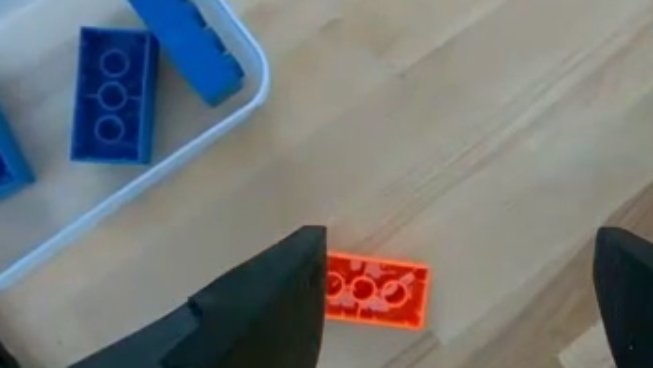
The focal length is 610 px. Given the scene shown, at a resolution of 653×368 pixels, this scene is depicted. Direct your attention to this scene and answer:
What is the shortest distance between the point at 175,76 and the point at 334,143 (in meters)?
0.09

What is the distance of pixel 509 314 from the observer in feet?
1.07

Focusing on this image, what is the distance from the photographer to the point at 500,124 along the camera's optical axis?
0.33 metres

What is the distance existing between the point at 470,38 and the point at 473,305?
14.7 cm

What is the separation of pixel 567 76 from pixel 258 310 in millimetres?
303

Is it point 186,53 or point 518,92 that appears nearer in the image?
point 186,53

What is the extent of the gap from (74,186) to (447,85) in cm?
19.8

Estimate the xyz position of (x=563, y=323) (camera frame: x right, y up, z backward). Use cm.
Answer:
(13.2, -7.8, -32.6)

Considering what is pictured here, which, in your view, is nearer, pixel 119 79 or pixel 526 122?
pixel 119 79

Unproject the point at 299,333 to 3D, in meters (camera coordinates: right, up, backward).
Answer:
(-0.003, -0.021, -0.088)

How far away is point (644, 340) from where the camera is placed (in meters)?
0.08

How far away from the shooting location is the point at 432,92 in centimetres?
32.7

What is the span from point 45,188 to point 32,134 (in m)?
0.03

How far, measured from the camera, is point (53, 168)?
1.059 ft

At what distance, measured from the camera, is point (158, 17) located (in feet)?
0.95

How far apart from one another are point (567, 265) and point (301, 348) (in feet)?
0.90

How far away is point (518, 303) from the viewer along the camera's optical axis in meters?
0.33

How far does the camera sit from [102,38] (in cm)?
30.6

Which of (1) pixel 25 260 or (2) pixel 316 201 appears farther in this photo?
(2) pixel 316 201

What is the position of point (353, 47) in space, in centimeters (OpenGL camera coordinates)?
(1.6, 7.4, -32.7)

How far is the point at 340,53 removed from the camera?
12.85 inches
